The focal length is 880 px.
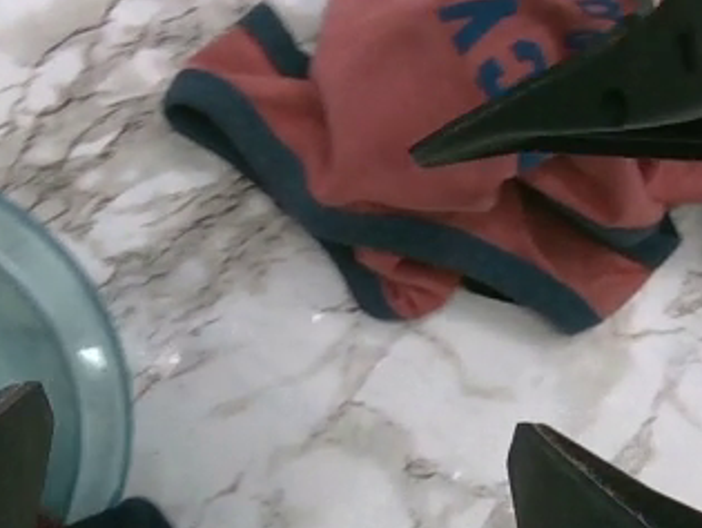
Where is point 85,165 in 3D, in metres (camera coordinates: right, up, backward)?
(-0.104, 0.038, -0.339)

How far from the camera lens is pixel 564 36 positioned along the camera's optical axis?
0.314 m

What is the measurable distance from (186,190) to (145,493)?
0.121 m

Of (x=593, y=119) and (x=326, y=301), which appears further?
(x=326, y=301)

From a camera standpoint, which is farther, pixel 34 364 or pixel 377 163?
pixel 377 163

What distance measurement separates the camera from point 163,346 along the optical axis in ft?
1.063

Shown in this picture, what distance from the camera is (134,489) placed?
0.989 ft

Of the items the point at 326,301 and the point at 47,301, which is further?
the point at 326,301

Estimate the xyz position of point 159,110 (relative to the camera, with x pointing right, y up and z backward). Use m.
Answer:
(-0.078, 0.062, -0.358)

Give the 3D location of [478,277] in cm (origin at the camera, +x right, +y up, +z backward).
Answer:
(5.0, -0.6, -35.3)

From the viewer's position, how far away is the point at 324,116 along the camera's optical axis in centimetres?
34.4

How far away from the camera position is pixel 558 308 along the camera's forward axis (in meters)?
0.366

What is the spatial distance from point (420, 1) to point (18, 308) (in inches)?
6.87

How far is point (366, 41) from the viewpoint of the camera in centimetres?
32.0

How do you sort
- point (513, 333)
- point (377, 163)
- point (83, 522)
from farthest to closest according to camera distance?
point (513, 333) → point (377, 163) → point (83, 522)

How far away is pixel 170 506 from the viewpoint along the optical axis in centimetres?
30.4

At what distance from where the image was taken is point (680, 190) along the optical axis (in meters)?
0.382

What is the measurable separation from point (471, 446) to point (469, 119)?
170 millimetres

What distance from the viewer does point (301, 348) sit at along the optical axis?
342 millimetres

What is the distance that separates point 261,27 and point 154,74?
0.048 metres

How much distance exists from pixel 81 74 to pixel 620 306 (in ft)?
0.817

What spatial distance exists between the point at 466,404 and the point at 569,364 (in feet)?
0.178

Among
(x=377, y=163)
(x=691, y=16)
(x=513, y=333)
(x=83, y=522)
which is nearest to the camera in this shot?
(x=691, y=16)
